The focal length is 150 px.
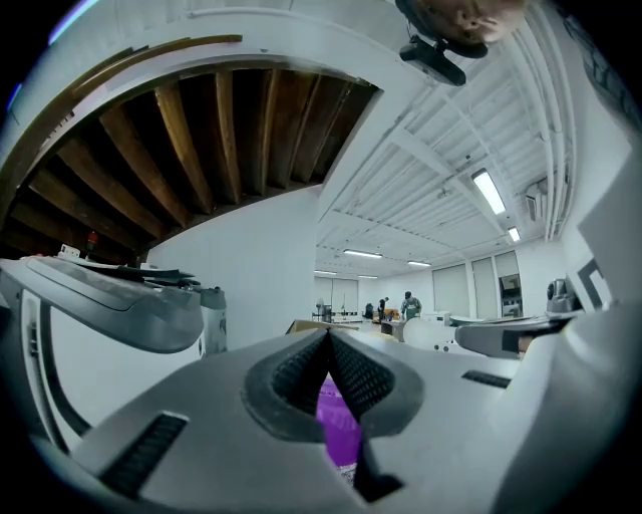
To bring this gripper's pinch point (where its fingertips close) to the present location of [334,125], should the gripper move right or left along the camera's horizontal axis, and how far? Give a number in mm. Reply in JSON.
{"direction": "right", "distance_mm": 76}

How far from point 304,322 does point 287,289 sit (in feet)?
1.99

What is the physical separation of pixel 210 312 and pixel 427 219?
11.403 feet

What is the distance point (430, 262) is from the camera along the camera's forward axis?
434.4cm

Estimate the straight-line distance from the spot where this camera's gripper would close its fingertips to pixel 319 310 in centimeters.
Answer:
511.7

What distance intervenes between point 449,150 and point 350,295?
197.34 inches

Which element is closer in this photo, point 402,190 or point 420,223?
point 402,190

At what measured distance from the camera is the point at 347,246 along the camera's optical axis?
412.0 centimetres

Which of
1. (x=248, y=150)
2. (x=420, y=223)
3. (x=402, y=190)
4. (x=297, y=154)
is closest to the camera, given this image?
(x=248, y=150)

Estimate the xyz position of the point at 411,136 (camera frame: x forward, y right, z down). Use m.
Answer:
(1.131, 0.847, -1.175)

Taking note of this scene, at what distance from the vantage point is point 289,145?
1.04m

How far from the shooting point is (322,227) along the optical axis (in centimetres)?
320.8

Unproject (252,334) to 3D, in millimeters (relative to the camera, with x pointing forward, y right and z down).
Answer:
(1287, -704, 765)

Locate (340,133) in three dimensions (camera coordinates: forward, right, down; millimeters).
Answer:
(1196, 145, -1161)

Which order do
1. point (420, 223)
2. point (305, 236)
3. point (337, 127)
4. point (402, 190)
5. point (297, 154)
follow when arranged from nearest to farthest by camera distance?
point (337, 127) → point (297, 154) → point (305, 236) → point (402, 190) → point (420, 223)

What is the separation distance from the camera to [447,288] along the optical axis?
170.07 inches

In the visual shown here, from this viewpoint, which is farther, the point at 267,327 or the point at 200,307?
the point at 267,327

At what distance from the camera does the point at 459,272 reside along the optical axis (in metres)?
4.15

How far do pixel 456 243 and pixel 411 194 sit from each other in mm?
2923

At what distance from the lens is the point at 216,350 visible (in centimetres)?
72.7

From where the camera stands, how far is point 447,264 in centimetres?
434.9

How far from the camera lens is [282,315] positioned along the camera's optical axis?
146.2 cm

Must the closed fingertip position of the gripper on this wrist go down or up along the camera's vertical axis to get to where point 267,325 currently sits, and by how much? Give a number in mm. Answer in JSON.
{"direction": "down", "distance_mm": 640}

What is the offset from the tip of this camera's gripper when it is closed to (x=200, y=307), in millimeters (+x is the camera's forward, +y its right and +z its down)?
(302, -430, 122)

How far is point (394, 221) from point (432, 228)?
987 millimetres

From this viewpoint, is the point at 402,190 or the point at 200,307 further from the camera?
the point at 402,190

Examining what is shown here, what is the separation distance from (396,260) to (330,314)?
2.86m
